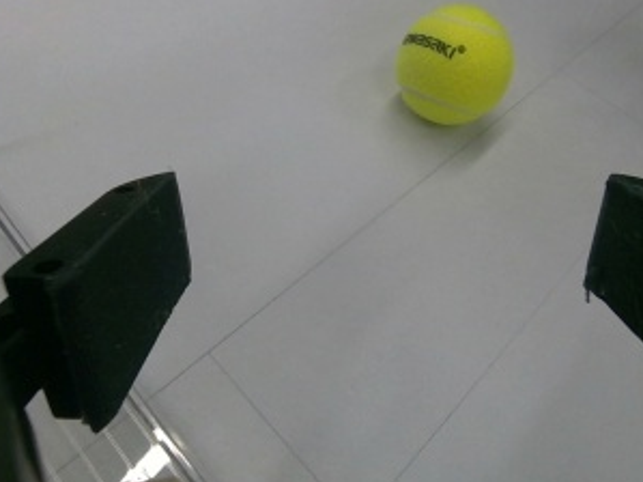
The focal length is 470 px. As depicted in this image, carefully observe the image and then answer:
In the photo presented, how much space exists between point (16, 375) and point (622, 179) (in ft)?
0.337

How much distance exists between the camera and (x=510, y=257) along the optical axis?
243mm

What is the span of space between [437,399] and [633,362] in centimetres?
10.3

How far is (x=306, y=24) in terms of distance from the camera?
333 mm

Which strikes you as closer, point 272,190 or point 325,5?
point 272,190

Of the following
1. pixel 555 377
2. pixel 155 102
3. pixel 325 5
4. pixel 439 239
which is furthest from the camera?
pixel 325 5

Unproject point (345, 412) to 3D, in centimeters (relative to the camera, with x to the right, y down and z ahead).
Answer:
(1.0, 7.2, 19.7)

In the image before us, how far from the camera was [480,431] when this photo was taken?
0.196 meters

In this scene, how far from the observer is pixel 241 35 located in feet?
1.055

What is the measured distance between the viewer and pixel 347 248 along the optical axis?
23.9 cm

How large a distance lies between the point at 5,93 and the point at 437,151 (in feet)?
0.829

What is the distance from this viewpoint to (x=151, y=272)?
0.283 feet

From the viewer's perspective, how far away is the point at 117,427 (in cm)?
19.0

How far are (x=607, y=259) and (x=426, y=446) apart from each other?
5.34 inches

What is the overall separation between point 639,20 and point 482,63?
246 millimetres

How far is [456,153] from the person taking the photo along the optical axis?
27.8cm

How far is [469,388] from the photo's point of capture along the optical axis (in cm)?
20.5

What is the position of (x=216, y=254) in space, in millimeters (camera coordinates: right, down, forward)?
(-51, 7, 232)

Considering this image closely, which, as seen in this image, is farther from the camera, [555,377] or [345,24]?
[345,24]

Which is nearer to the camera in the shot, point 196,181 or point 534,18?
point 196,181

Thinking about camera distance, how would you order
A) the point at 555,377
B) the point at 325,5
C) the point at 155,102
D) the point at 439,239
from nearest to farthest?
the point at 555,377 → the point at 439,239 → the point at 155,102 → the point at 325,5

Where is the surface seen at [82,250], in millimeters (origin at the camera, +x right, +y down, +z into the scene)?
(-35, 1, 71)

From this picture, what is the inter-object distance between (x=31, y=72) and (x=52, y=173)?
0.274ft
